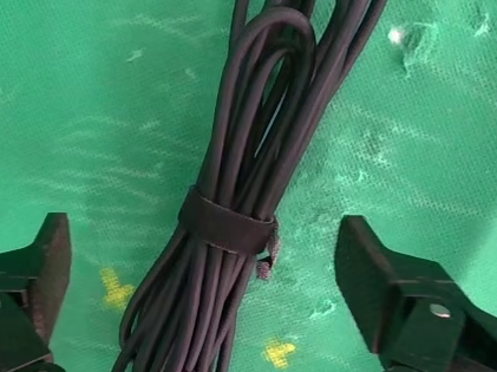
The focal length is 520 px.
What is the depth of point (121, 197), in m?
0.175
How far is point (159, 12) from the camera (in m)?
0.162
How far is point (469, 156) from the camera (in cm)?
17.2
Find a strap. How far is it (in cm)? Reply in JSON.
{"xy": [227, 226], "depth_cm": 14.6}
